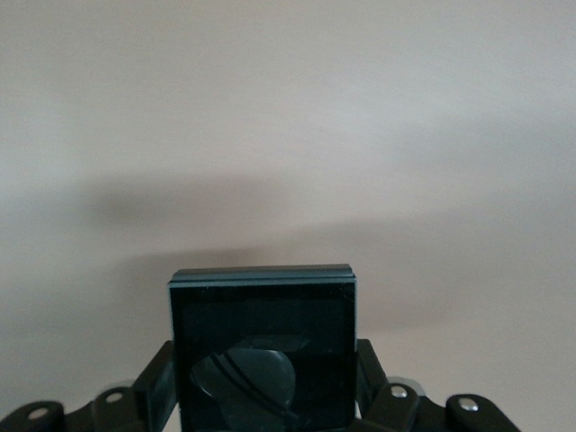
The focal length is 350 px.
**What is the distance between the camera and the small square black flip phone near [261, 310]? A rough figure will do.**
5 in

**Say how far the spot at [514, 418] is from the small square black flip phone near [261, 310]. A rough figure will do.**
11 in

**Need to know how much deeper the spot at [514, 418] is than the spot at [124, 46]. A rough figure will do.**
3 in

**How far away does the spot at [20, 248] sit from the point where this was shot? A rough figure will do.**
9 in

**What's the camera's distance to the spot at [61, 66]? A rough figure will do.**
8 in

